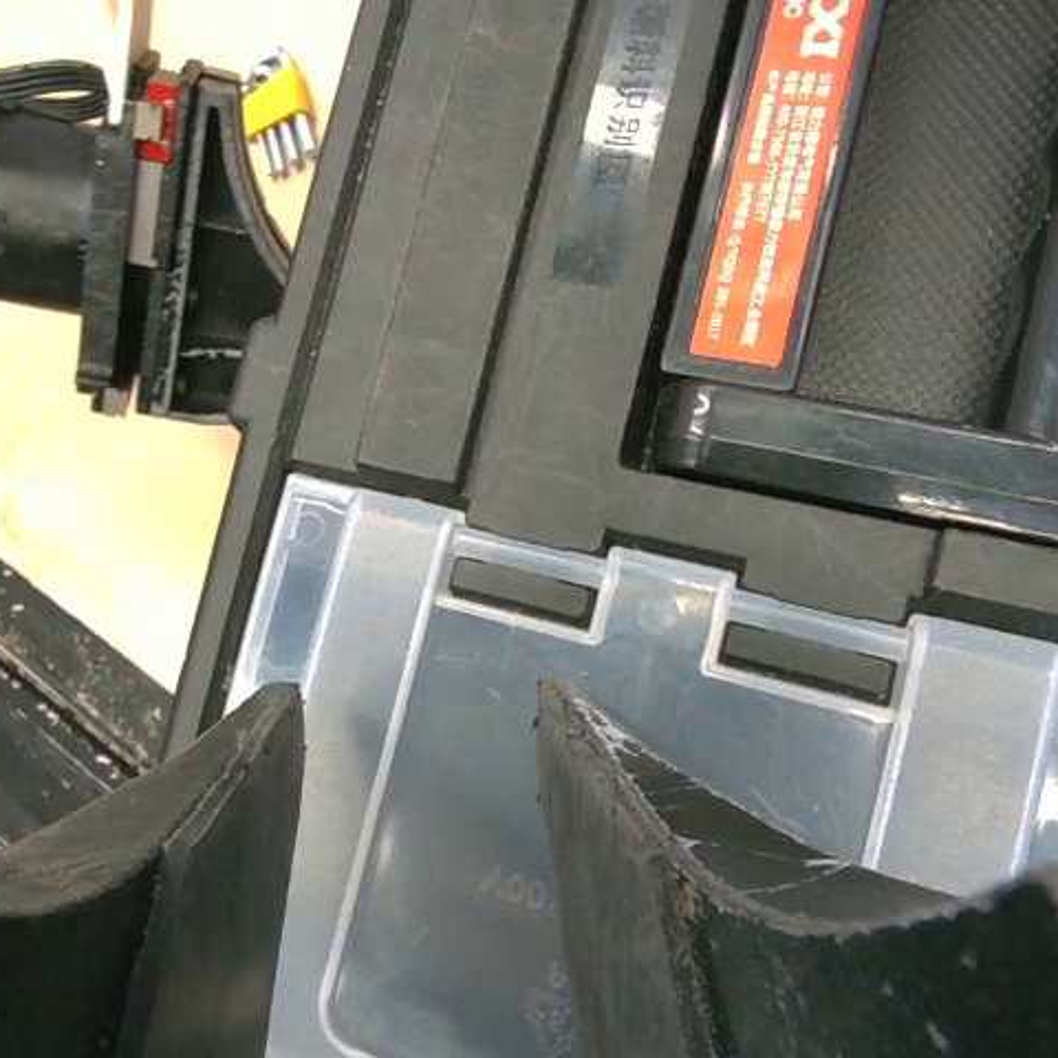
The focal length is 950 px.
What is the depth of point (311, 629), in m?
0.168
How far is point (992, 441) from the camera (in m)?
0.136
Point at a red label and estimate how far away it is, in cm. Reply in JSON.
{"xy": [792, 122], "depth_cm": 15.5}
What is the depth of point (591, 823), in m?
0.096
